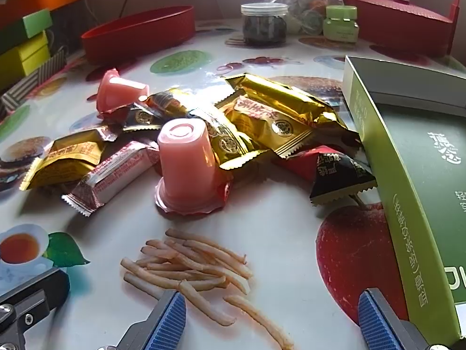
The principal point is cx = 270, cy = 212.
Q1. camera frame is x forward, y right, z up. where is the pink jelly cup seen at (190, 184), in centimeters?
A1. [15.0, -4.2, 1.7]

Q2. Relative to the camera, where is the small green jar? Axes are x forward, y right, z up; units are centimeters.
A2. [35.9, 10.6, 28.6]

